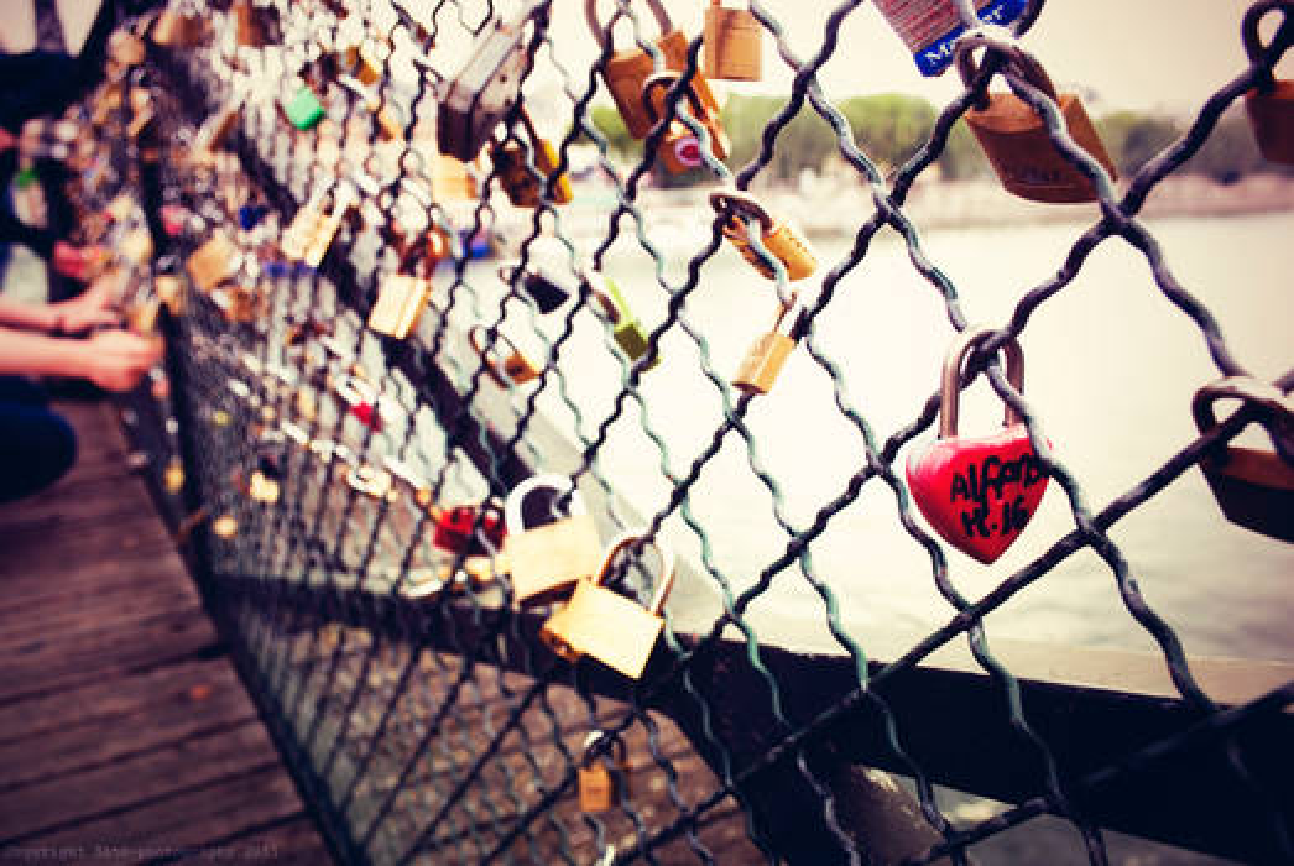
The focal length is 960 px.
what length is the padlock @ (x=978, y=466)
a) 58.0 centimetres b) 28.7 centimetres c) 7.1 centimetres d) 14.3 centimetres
c) 7.1 centimetres
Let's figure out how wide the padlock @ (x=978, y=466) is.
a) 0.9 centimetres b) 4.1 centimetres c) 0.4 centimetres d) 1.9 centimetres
b) 4.1 centimetres
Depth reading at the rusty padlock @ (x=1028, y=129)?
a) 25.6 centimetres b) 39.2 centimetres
a) 25.6 centimetres
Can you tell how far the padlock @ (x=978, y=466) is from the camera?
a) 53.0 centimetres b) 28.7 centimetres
b) 28.7 centimetres
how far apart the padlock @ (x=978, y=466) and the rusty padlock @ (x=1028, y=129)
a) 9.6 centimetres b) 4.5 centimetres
a) 9.6 centimetres
